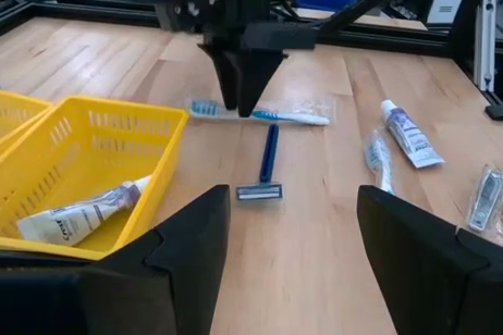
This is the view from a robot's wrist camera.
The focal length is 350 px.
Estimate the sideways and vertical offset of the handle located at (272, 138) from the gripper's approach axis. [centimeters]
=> Aligning the claw with the handle located at (272, 138) in the gripper's own frame takes 0.2 centimeters left and 6.7 centimeters down.
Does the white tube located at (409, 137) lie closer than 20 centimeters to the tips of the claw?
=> no
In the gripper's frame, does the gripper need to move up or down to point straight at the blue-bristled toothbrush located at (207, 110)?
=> In the gripper frame, pointing straight at the blue-bristled toothbrush located at (207, 110) requires the gripper to move down.
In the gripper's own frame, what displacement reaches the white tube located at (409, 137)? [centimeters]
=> Using the gripper's own axes, the move from the fingertips to the white tube located at (409, 137) is 14.5 centimeters right, 6.8 centimeters down and 25.9 centimeters forward.
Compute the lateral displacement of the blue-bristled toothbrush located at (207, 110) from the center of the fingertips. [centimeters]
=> 7.8 centimeters left, approximately.
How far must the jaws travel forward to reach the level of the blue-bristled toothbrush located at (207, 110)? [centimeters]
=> The blue-bristled toothbrush located at (207, 110) is 30.3 centimeters ahead.
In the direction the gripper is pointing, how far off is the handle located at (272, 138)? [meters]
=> Close to 0.253 meters.
